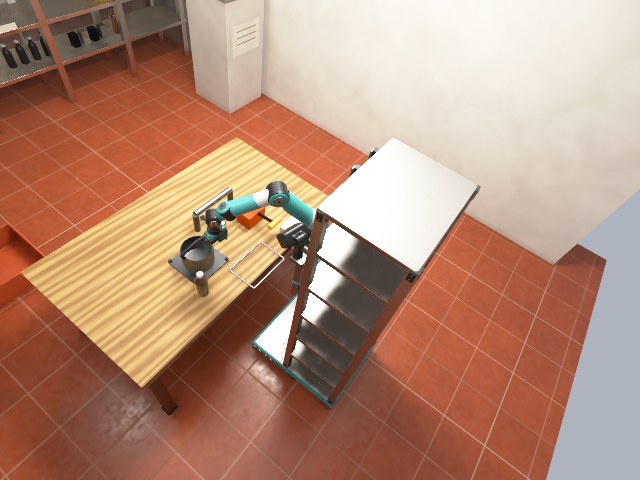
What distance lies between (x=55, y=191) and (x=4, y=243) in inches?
23.05

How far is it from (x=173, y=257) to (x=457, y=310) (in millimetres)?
2181

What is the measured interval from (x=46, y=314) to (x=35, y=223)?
82.8 centimetres

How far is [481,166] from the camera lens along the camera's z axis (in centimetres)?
337.3

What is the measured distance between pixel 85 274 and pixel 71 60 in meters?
2.710

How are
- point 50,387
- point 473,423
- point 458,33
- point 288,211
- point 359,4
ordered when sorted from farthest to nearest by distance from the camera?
point 359,4 → point 458,33 → point 473,423 → point 50,387 → point 288,211

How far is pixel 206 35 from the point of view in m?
3.628

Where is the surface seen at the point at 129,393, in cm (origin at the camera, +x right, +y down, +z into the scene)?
(-116.7, 94.0, 236.8)

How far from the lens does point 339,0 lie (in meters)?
3.236

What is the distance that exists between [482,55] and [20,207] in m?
3.724

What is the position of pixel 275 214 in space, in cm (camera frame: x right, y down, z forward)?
(-28.0, -16.0, 243.1)

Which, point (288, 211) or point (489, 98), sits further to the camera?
point (489, 98)

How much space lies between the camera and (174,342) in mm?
1858

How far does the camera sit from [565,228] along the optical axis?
3.257 m

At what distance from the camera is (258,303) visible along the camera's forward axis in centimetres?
286.0

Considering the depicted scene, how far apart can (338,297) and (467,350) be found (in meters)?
1.712

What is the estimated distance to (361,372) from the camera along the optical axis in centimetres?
266.6

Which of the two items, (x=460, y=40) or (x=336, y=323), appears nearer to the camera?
(x=336, y=323)

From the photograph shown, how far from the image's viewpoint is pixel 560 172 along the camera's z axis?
300.9 cm

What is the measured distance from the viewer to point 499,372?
2822mm

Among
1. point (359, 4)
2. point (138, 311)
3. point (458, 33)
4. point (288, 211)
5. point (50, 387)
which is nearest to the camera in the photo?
point (288, 211)

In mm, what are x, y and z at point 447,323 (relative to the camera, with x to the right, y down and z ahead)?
(990, 648, 3001)

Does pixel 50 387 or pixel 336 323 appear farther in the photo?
pixel 50 387
